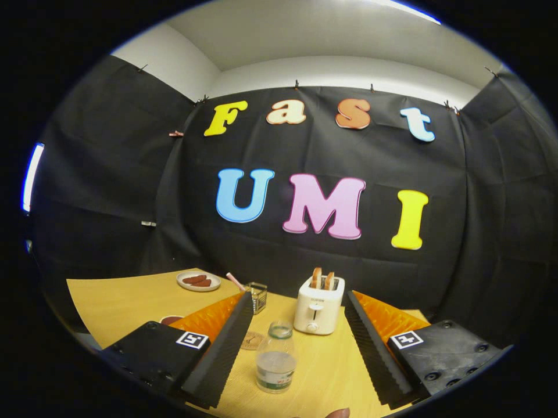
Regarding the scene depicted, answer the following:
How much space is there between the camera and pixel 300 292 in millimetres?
468

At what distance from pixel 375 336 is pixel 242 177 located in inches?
38.96

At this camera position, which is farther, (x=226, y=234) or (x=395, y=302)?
(x=226, y=234)

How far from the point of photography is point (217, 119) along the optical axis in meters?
1.17

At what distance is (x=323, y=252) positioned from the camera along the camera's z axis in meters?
0.78

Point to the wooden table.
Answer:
[117, 302]

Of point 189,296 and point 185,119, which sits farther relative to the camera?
point 185,119

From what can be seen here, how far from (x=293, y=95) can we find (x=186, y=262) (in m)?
1.37

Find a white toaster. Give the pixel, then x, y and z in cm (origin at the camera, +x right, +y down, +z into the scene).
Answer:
(319, 306), at (9.8, 28.9, 42.5)

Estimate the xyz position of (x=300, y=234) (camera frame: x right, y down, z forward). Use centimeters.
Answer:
(9.2, 13.0, 82.5)

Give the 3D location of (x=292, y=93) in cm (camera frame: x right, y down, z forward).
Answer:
(5.5, -85.6, 100.9)

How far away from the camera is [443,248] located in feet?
1.96

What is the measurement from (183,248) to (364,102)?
146.9 cm

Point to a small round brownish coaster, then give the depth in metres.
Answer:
(251, 341), 0.360 metres

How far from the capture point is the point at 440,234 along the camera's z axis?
0.61 meters

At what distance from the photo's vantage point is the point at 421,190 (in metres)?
0.68

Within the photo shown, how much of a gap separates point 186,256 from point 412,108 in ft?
5.56

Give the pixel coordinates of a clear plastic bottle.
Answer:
(275,363)

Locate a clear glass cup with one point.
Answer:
[257, 296]

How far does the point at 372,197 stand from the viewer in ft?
2.47

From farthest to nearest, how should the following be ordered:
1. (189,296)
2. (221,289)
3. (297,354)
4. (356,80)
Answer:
(356,80) → (221,289) → (189,296) → (297,354)

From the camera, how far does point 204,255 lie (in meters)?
1.03
